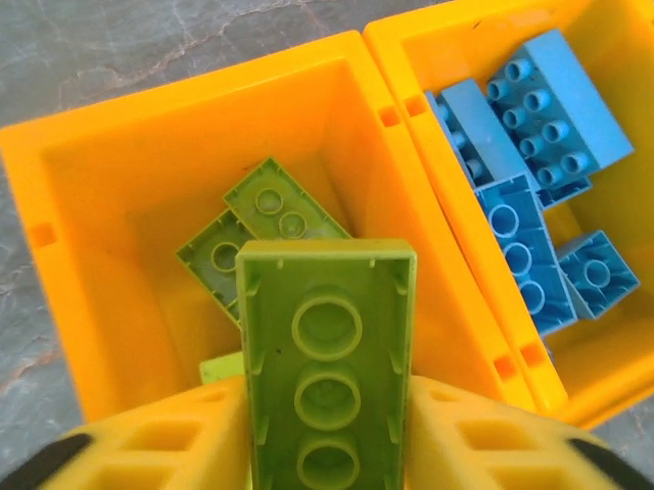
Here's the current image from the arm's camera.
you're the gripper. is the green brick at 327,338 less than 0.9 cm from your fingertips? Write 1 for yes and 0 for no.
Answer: 0
